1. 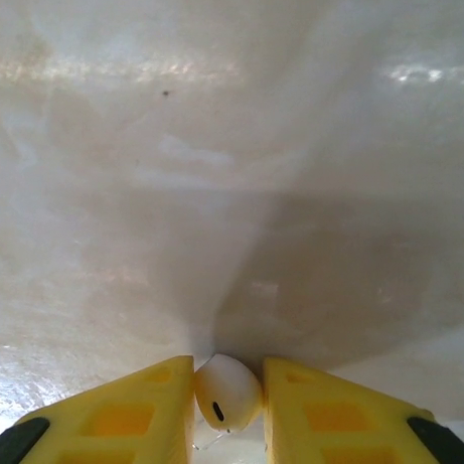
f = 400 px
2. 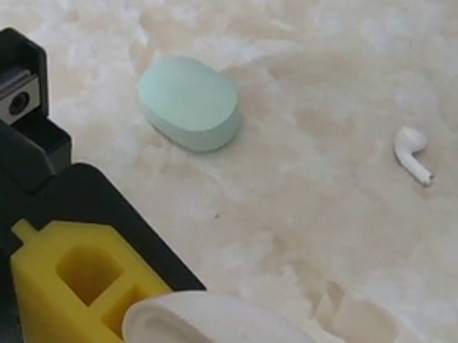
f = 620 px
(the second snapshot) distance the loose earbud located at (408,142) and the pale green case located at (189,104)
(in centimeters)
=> approximately 11.5 cm
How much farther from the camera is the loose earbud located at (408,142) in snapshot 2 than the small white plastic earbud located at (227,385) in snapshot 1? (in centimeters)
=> 23.5 cm
